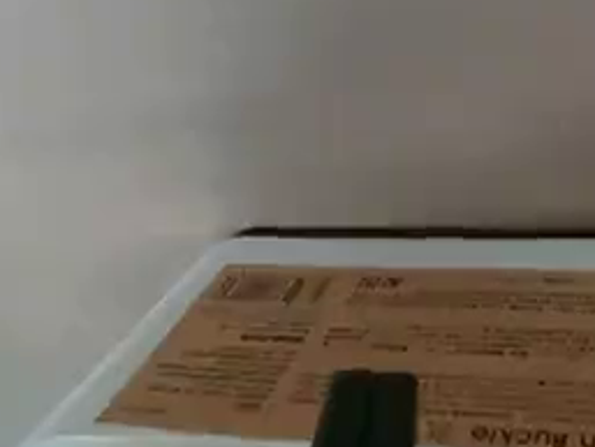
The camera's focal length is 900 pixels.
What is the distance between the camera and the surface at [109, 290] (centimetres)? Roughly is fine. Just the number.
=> 32
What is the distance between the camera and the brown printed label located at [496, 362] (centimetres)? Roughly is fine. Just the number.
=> 19
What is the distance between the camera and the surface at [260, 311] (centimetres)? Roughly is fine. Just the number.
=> 23
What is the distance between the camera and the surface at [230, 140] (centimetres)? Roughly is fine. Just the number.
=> 26
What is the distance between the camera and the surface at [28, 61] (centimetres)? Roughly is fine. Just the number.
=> 27
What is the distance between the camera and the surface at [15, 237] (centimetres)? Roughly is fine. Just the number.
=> 32
